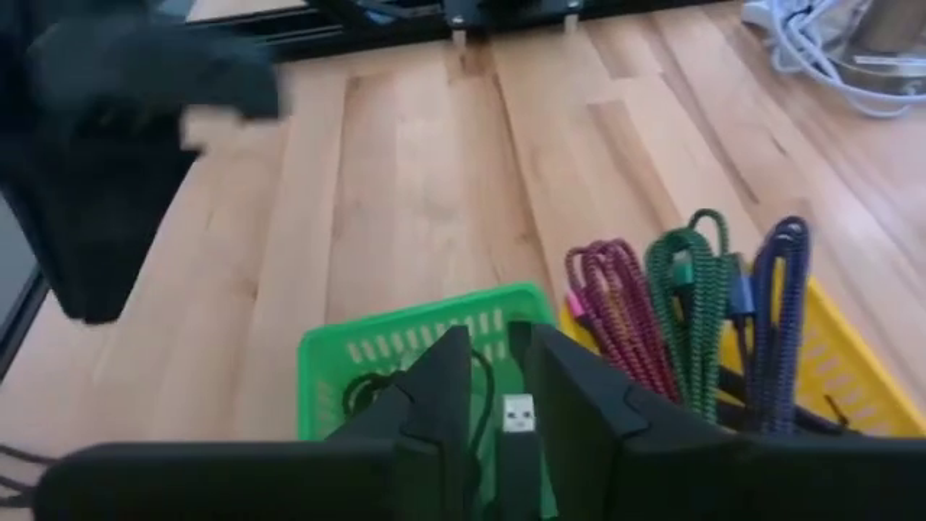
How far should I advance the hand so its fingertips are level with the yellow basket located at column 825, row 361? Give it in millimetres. 72mm.
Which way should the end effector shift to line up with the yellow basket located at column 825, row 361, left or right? Right.
